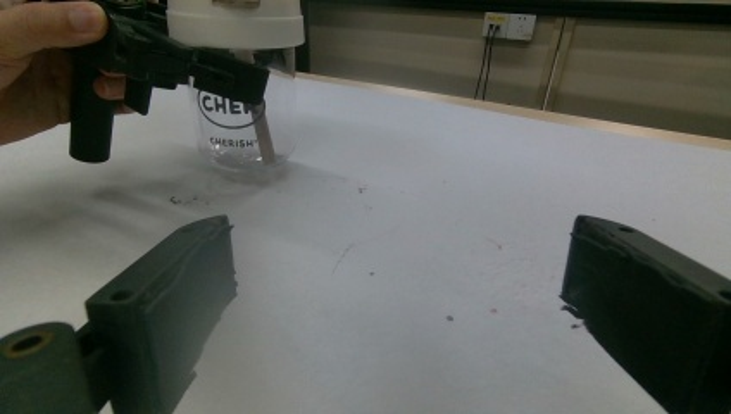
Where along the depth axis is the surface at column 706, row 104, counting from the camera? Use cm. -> I'd estimate 119.0 cm.
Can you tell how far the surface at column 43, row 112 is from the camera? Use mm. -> Looks like 233 mm.
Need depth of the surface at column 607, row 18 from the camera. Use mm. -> Roughly 1211 mm from the viewpoint.
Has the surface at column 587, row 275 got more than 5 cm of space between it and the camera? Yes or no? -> yes
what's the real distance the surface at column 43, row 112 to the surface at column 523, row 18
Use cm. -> I'd say 142.9 cm.
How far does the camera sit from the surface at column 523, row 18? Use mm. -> Approximately 1293 mm.
